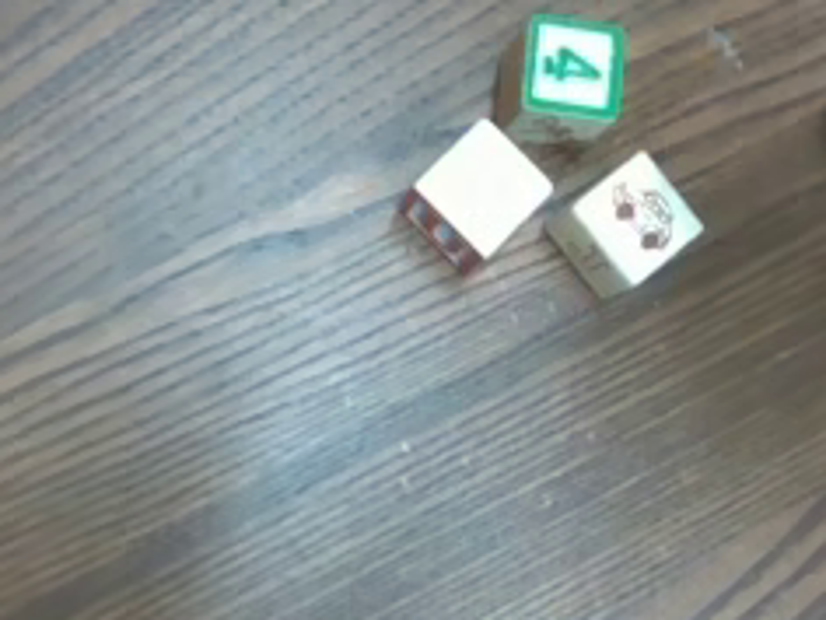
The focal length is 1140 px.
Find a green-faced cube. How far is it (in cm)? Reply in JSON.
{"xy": [572, 54], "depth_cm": 33.6}
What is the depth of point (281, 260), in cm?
35.2
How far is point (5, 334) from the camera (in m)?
0.34
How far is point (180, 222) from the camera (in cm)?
34.9
